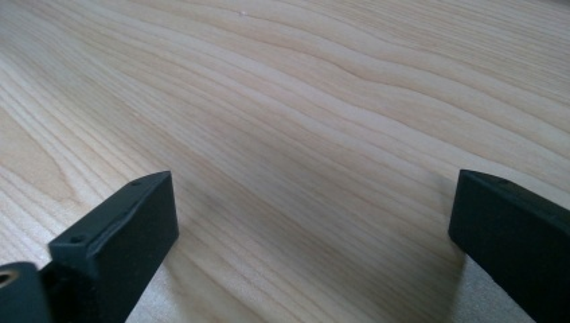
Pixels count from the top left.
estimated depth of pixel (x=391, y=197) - 101 millimeters
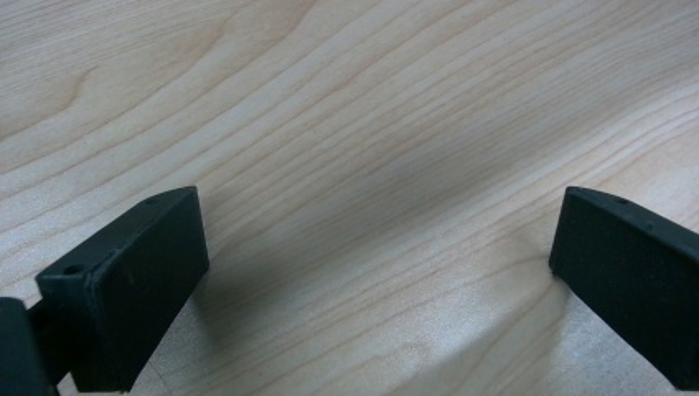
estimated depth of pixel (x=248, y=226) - 115 millimeters
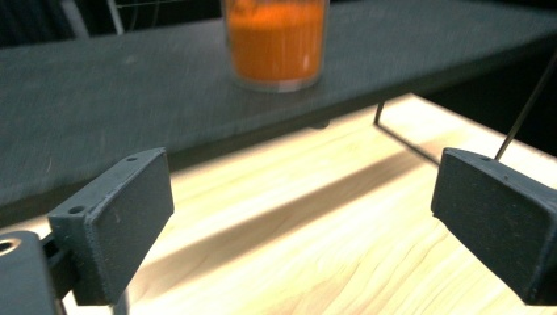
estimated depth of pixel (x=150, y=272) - 256 millimeters
